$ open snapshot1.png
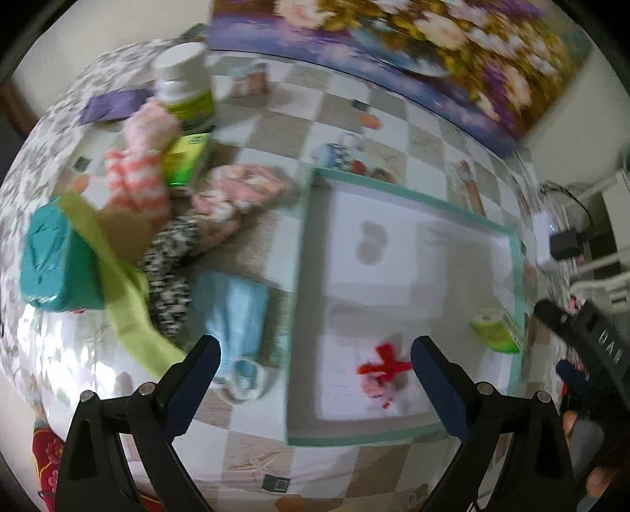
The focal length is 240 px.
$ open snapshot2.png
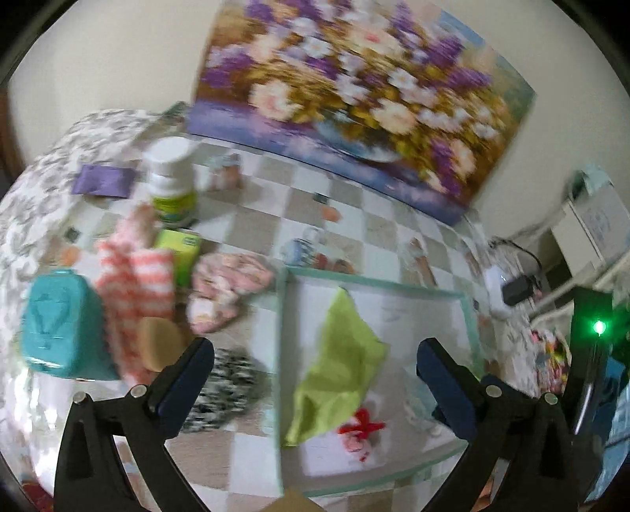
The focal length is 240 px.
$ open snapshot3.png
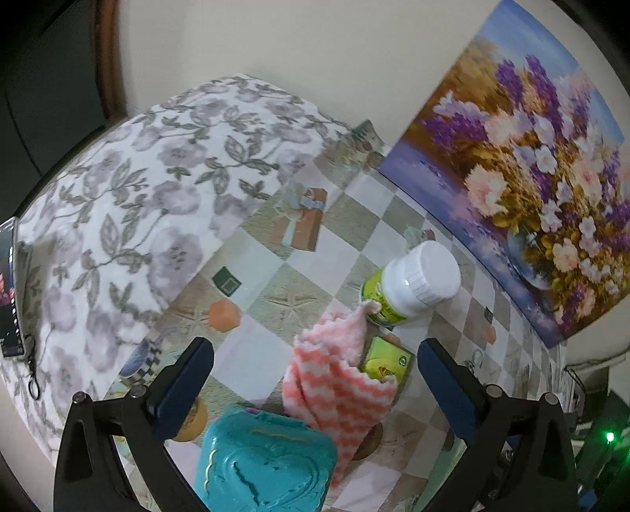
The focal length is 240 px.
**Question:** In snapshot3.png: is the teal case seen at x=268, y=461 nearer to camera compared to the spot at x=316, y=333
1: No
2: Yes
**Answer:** 2

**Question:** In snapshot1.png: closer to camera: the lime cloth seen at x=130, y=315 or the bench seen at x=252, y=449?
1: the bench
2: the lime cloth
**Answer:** 2

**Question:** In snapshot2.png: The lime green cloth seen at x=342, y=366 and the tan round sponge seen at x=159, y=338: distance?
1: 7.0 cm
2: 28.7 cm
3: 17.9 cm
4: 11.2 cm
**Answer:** 3

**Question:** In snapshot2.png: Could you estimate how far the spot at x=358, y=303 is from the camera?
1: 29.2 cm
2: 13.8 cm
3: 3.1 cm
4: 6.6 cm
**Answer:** 1

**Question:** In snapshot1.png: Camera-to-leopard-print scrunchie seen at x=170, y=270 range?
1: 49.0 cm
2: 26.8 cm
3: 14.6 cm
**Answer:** 3

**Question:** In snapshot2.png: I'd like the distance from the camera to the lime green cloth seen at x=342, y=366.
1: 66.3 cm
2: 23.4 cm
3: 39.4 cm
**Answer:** 2

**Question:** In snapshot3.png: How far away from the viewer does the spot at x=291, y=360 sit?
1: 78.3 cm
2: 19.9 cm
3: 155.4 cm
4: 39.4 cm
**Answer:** 2

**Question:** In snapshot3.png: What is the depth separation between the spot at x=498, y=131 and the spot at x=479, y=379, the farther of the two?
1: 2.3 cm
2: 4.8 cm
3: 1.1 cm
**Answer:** 2

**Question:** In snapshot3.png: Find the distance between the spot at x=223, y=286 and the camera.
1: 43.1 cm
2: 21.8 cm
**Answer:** 2

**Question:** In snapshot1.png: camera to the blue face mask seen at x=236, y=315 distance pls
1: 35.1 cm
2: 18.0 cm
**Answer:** 2

